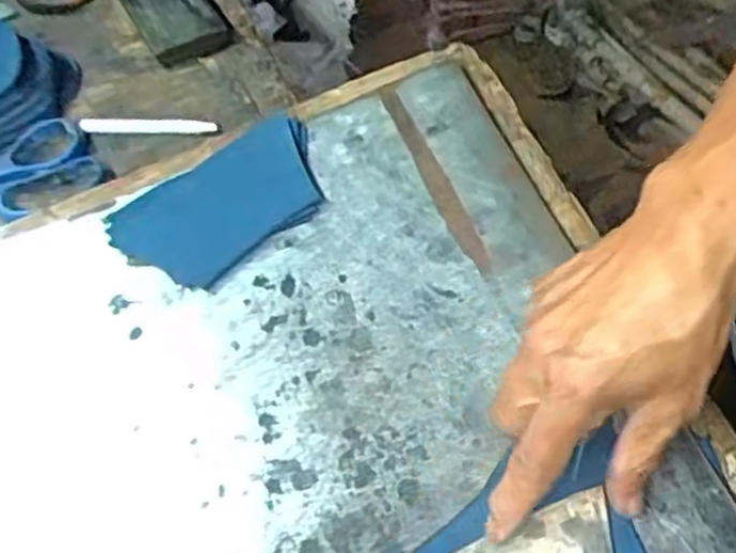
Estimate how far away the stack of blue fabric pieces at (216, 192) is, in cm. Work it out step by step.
Edge pixels: (114, 247), (306, 128)
Real span parallel to the image plane ~ 12.8 cm
Span in the image = sqrt((306 - 114)**2 + (247 - 128)**2) = 226 px
Focal length ~ 810 px
Depth = focal length * real span / span in the image = 810 * 12.8 / 226 = 45.9 cm
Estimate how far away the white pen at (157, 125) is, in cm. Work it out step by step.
Edge pixels: (79, 126), (219, 127)
Real span parallel to the image plane ~ 9.1 cm
Span in the image = sqrt((219 - 79)**2 + (127 - 126)**2) = 140 px
Depth = focal length * real span / span in the image = 810 * 9.1 / 140 = 52.6 cm
